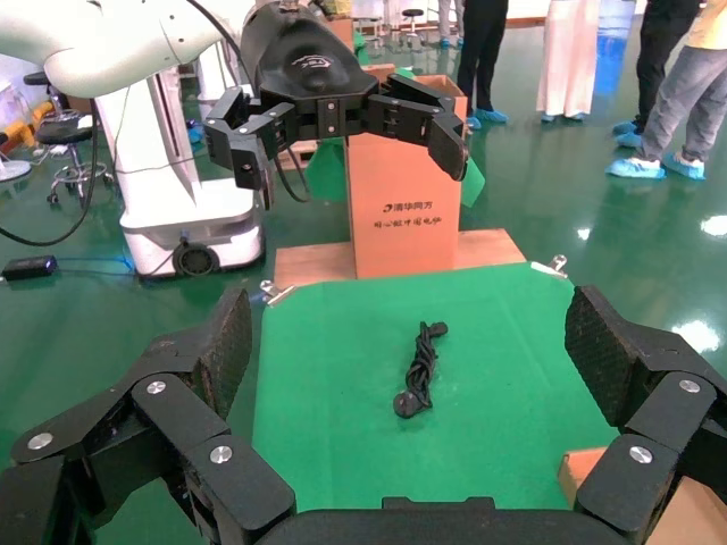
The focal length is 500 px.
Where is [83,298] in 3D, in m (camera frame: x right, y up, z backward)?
(-1.240, -0.114, -2.228)

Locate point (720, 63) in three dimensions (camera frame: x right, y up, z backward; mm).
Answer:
(1749, 1027, -2352)

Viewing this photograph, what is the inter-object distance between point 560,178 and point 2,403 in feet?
9.636

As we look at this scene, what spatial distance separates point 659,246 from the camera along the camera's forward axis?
7.569 feet

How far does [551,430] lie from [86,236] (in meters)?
2.704

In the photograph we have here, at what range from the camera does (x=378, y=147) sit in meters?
1.678

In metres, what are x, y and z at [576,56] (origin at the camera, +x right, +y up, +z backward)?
(1.560, 1.584, -3.566)

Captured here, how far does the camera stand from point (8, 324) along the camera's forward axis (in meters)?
2.104

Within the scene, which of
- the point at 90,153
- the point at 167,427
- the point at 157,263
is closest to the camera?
the point at 167,427

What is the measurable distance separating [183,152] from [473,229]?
141.7 cm

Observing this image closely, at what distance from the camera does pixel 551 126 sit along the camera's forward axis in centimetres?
378.8

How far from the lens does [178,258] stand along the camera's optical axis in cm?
222.8

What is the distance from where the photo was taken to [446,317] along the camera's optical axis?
88.9 centimetres

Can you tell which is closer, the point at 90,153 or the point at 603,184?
the point at 603,184

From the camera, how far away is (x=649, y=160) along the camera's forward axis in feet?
9.485

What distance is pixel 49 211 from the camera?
295.8 cm

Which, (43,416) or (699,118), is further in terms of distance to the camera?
(699,118)

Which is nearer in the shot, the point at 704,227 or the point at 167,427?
the point at 167,427

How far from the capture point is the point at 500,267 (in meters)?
1.010

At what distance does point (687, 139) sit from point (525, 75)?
246.0 centimetres

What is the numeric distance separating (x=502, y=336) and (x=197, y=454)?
803mm

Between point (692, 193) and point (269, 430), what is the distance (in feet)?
9.593

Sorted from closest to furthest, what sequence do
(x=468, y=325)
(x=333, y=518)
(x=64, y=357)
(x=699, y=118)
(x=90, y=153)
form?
(x=333, y=518) < (x=468, y=325) < (x=64, y=357) < (x=699, y=118) < (x=90, y=153)
